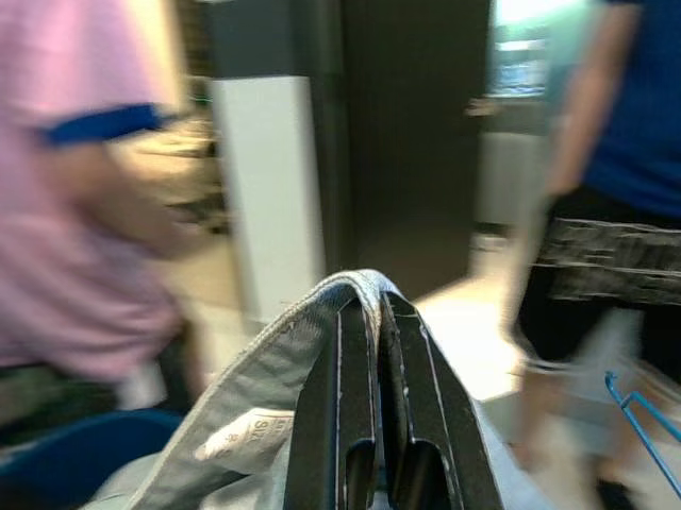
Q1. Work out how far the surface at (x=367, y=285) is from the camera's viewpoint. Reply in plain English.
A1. From where the picture was taken, the surface at (x=367, y=285) is about 96 millimeters away.

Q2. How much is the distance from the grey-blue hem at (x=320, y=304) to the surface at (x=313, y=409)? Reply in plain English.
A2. The grey-blue hem at (x=320, y=304) and the surface at (x=313, y=409) are 31 millimeters apart.

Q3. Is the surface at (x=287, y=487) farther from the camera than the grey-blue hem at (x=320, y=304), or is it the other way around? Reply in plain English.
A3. Of the surface at (x=287, y=487) and the grey-blue hem at (x=320, y=304), the one with the larger depth is the grey-blue hem at (x=320, y=304).

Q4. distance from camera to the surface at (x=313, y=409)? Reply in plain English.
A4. The distance from the camera to the surface at (x=313, y=409) comes out to 72 millimeters.

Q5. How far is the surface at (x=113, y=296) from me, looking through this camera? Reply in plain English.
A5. The surface at (x=113, y=296) lies at roughly 587 millimeters from the camera.

